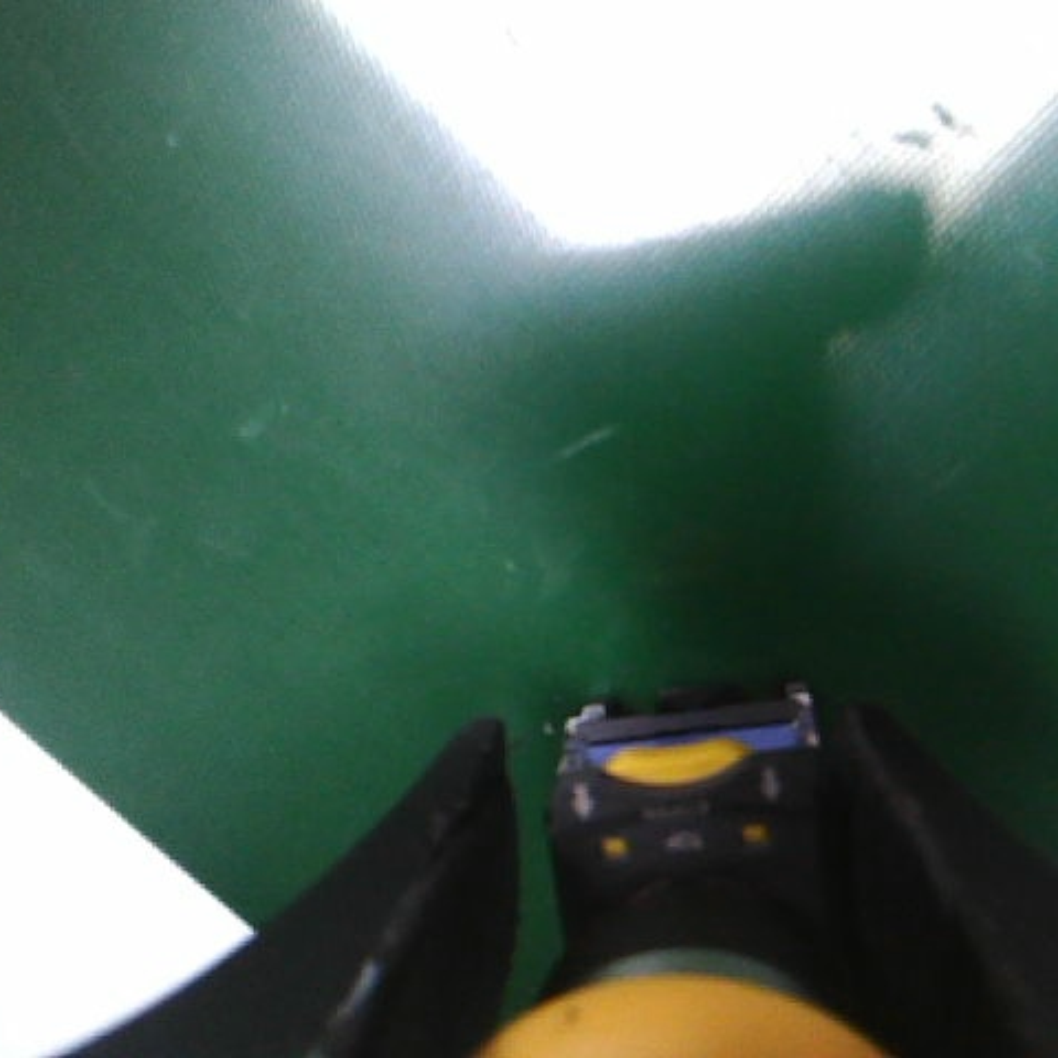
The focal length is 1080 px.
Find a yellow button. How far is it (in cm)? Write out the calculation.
Pixel: (655, 765)
Endpoints: (607, 771), (747, 755)
Span in pixels = sqrt((747 - 607)**2 + (771 - 755)**2) = 141 px
Real span ~ 1.4 cm
Distance = focal length * real span / span in pixels = 1080 * 1.4 / 141 = 10.7 cm
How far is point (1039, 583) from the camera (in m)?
0.138
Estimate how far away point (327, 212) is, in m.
0.133
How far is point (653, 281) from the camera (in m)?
0.133
